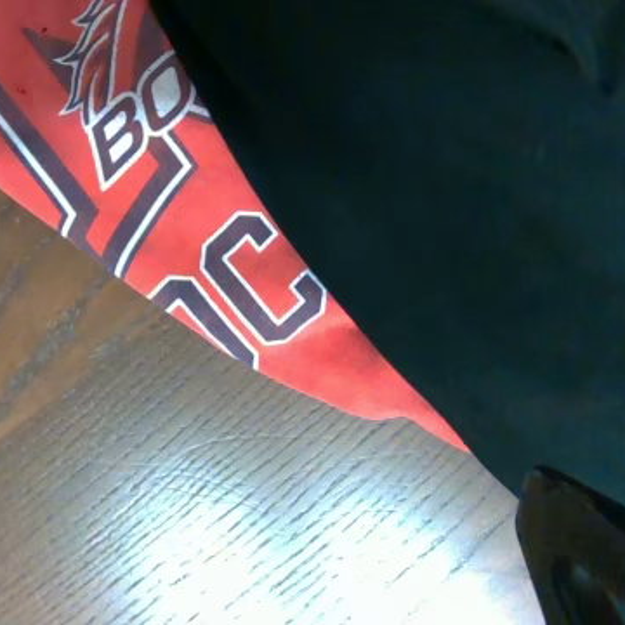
- How far forward along the approach axis does the black cloth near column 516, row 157 sit relative to the gripper's fingertips?
- 0.130 meters
- is the gripper right of the black cloth
Yes or no?
- no
- In the wrist image, what vertical offset does the black cloth have from the end effector's pointing axis?
- 0.038 meters up
